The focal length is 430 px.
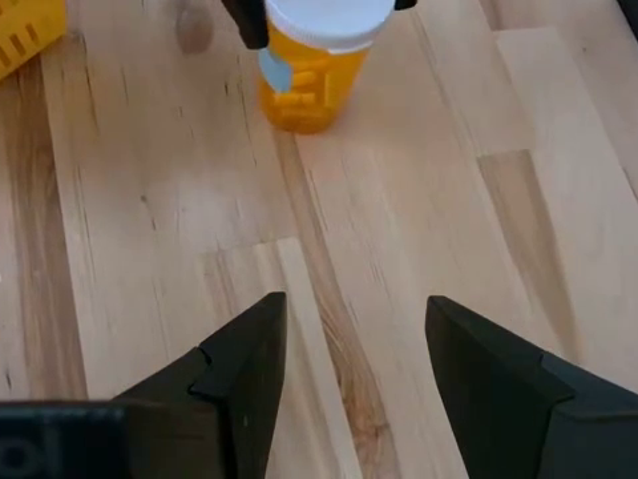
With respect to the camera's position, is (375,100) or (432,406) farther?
(375,100)

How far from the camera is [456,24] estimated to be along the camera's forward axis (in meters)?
0.229

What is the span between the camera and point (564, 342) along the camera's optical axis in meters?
0.190

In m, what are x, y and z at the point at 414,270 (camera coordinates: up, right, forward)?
(-0.014, 0.041, 0.186)

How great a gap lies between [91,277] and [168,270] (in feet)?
0.091

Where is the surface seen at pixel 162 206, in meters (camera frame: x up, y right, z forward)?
(0.013, -0.063, 0.174)

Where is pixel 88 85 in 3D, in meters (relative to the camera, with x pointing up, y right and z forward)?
(0.065, -0.098, 0.183)

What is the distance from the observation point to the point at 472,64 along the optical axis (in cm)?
22.4

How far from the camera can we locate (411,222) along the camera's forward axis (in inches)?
7.58

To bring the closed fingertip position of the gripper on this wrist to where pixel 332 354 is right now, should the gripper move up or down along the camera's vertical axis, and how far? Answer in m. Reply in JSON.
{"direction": "down", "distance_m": 0.026}

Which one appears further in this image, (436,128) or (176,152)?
(436,128)

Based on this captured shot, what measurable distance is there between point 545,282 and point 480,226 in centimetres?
3.9

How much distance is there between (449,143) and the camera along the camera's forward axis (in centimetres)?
20.8

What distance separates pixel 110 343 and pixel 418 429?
0.398ft

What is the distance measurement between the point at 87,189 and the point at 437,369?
148 millimetres

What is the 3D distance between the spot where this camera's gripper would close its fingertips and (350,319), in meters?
0.067

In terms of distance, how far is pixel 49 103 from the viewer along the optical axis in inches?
7.00

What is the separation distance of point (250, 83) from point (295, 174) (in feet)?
0.160

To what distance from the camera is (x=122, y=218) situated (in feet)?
0.558

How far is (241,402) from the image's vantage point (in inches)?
2.60

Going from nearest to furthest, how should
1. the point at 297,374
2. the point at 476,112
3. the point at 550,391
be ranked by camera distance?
the point at 550,391, the point at 297,374, the point at 476,112

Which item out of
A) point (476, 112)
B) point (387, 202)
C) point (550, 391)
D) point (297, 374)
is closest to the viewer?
point (550, 391)

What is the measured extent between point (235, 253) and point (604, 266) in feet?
0.570

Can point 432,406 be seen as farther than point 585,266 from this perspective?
No

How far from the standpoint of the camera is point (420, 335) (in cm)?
17.9

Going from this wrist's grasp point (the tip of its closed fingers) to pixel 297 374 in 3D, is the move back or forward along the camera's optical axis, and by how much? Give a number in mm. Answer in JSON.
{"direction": "forward", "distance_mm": 57}

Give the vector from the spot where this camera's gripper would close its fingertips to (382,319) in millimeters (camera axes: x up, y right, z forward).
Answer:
(-13, 15, 69)
